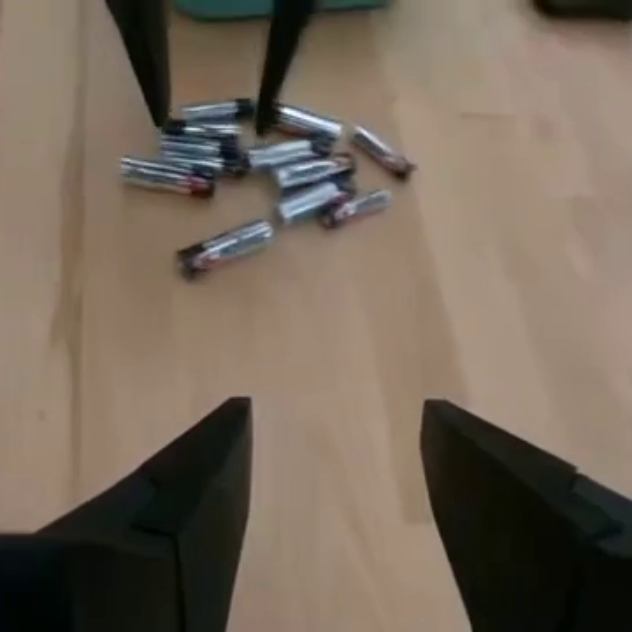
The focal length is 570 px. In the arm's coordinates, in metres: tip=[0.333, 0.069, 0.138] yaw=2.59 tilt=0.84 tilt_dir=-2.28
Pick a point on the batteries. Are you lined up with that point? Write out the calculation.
Batteries: pixel (292, 153)
Going straight down, the gripper lands at: (251, 517)
Gap right in the image ~ 0.015 m
Gap up in the image ~ 0.191 m
Image right, in the arm's axes = (cos(yaw), sin(yaw)) = (cos(2.59), sin(2.59)) = (-0.852, 0.524)
Image up, in the arm's axes = (-sin(yaw), cos(yaw)) = (-0.524, -0.852)
Move = gap right * image right + gap up * image up = 0.015 * (-0.852, 0.524) + 0.191 * (-0.524, -0.852) = (-0.113, -0.155) m
Goal = tip + move = (0.333, 0.069) + (-0.113, -0.155) = (0.220, -0.086) m
Length of the move = sqrt((-0.113)**2 + (-0.155)**2) = 0.192 m
Lined up (within 0.02 m)? 0.192 >= 0.02, so no
